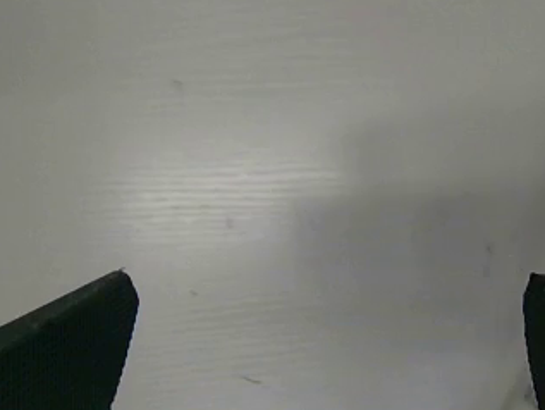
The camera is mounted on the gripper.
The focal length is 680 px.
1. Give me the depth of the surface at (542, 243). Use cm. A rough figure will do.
36cm
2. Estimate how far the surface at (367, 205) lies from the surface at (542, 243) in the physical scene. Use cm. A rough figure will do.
10cm
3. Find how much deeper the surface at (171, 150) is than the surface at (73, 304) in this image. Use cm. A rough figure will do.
26cm
